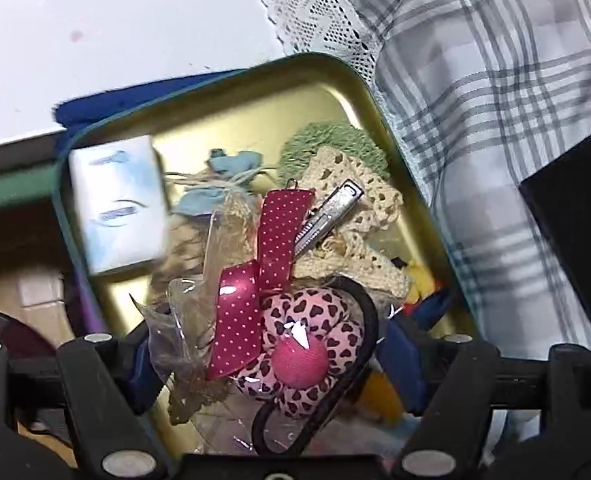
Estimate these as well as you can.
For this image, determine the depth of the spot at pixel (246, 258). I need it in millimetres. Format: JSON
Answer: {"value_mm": 254}
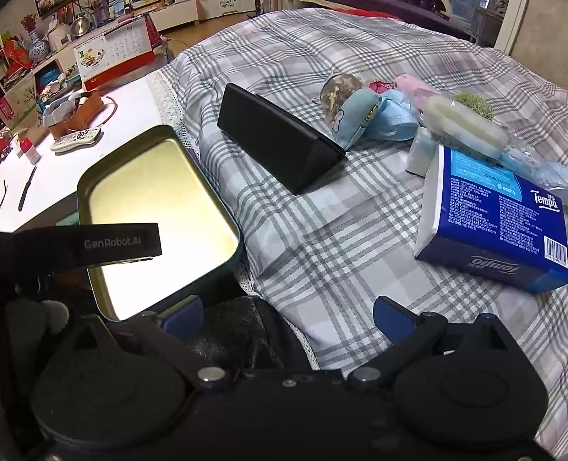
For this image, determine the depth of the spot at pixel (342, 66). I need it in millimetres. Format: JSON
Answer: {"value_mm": 394}
